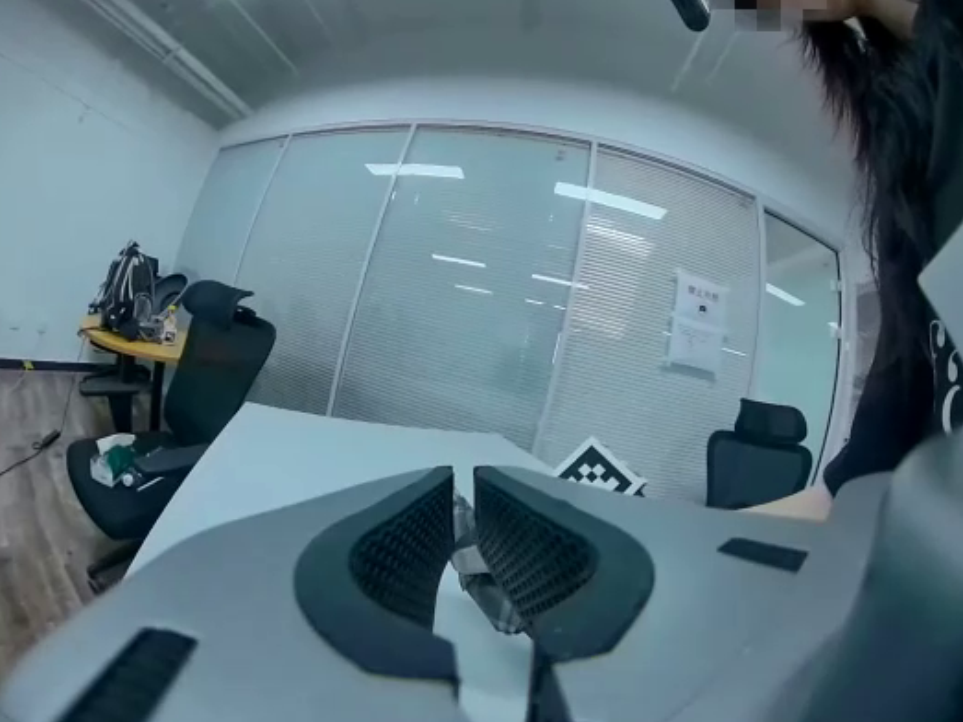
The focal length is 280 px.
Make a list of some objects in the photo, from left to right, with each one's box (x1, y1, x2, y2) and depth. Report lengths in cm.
- white paper sign: [667, 315, 724, 374], 112.0 cm
- white paper sign: [674, 269, 729, 330], 112.8 cm

